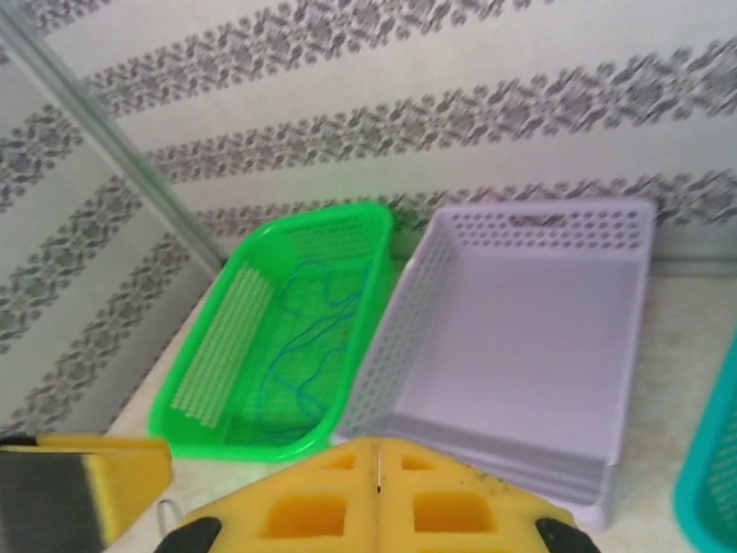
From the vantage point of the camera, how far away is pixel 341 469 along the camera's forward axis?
78mm

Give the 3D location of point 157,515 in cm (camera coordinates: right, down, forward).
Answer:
(-26.0, 29.4, 61.8)

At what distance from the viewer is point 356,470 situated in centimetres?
7.8

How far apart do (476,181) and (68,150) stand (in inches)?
24.19

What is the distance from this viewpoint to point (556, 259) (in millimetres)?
618

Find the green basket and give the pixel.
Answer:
(290, 441)

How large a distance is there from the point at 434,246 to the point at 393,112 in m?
0.17

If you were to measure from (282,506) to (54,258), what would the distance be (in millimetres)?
827

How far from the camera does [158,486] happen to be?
8.33 inches

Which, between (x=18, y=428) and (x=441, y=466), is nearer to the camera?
(x=441, y=466)

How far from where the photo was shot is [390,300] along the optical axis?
0.58 metres

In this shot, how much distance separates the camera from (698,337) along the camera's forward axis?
483 mm

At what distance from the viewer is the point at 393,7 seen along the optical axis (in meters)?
0.48

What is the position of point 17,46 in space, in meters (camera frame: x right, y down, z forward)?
(-0.483, -0.317, 0.691)

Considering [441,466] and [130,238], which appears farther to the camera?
[130,238]

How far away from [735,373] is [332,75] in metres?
0.48

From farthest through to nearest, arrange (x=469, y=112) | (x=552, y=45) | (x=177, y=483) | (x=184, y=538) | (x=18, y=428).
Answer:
(x=18, y=428) > (x=177, y=483) > (x=469, y=112) > (x=552, y=45) > (x=184, y=538)

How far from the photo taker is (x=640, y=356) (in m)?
0.49
